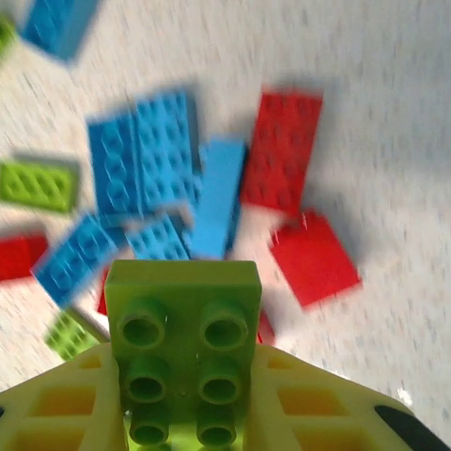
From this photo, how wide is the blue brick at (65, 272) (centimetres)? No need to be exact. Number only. 3
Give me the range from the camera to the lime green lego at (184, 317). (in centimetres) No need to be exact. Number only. 7
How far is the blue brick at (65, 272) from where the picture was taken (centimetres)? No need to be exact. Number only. 24
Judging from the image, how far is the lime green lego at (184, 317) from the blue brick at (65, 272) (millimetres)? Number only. 187
